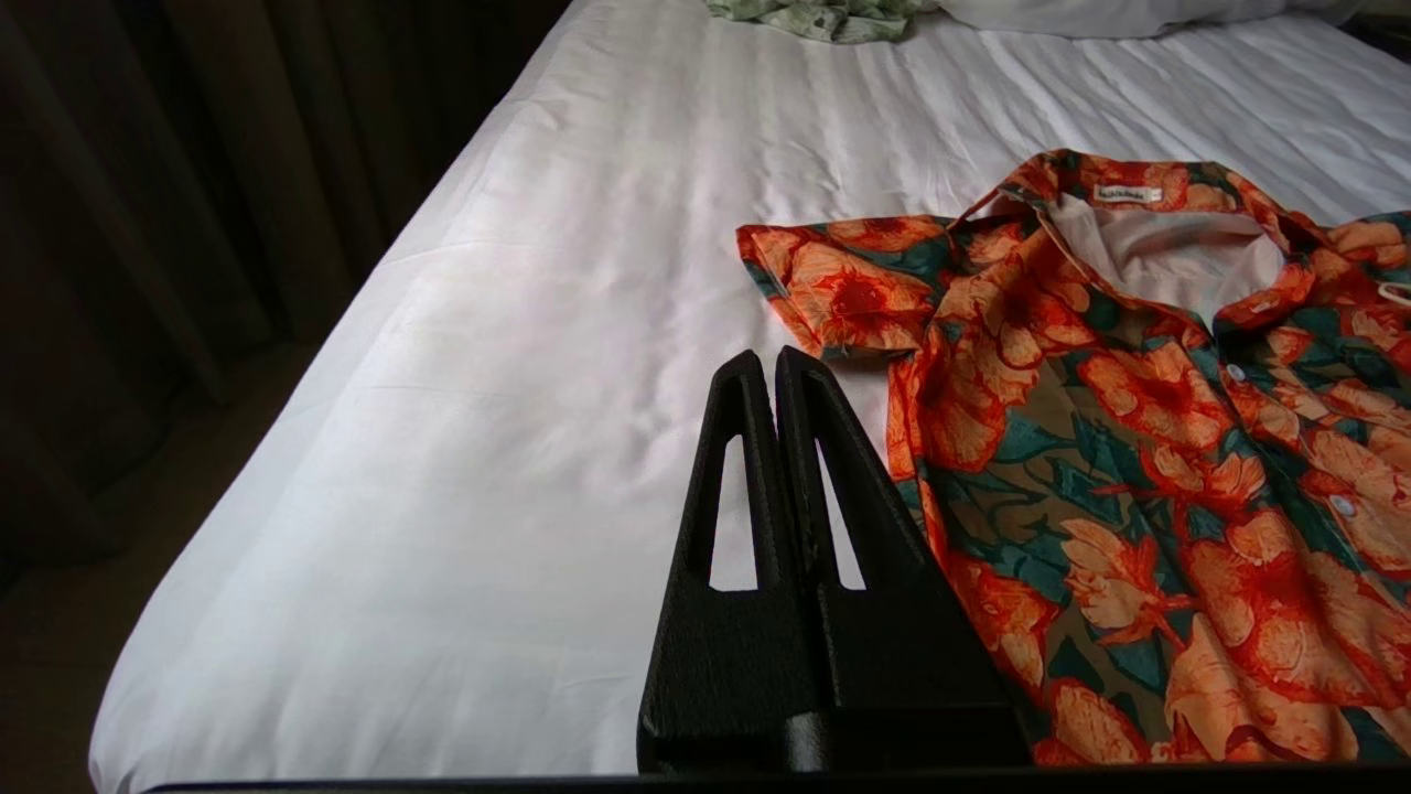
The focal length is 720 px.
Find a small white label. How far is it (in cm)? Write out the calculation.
Position in the image: (1109, 191)
Edges: (1097, 193), (1162, 194)
Apparent size = √((1162 − 1097)² + (194 − 193)²) = 65 px
True size ≈ 5.8 cm
Distance from the camera = focal length × true size ÷ apparent size = 720 × 5.8 ÷ 65 = 64.2 cm
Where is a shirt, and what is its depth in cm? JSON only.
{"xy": [1149, 448], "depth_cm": 40.2}
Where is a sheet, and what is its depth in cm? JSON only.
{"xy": [394, 630], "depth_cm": 26.9}
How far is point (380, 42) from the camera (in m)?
1.516
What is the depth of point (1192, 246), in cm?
58.3
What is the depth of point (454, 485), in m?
0.323
